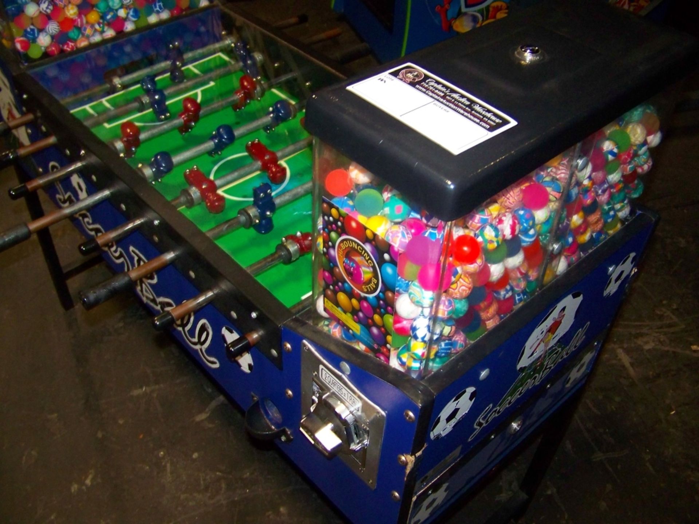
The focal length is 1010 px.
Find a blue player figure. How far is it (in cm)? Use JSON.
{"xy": [263, 207], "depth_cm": 209.3}
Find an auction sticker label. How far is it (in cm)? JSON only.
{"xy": [433, 107], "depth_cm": 146.1}
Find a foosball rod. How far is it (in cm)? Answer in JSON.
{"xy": [172, 255], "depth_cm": 195.5}
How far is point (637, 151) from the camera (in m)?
1.689
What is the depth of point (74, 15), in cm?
241.9
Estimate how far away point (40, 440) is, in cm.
239.3
